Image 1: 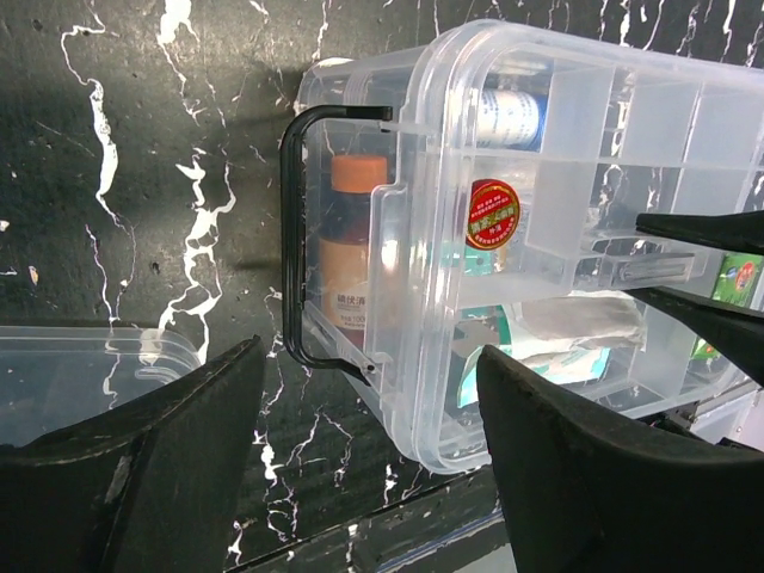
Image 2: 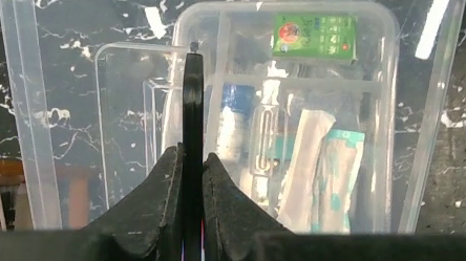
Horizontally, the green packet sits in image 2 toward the right.
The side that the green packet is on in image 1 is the right.
